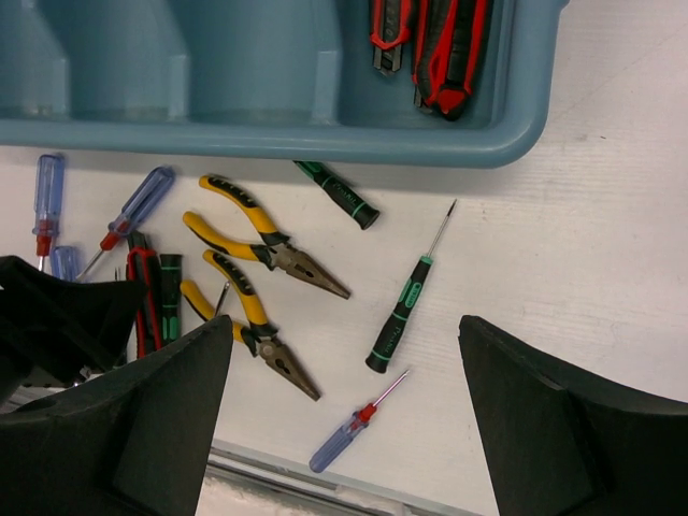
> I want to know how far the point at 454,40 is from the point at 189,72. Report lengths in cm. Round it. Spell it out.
nineteen centimetres
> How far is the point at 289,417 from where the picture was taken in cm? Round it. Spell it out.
thirty-eight centimetres
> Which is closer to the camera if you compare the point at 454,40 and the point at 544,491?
the point at 544,491
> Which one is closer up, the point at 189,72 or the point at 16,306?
the point at 16,306
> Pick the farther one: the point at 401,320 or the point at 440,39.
the point at 401,320
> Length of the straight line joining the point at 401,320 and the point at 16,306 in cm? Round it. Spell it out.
twenty-six centimetres
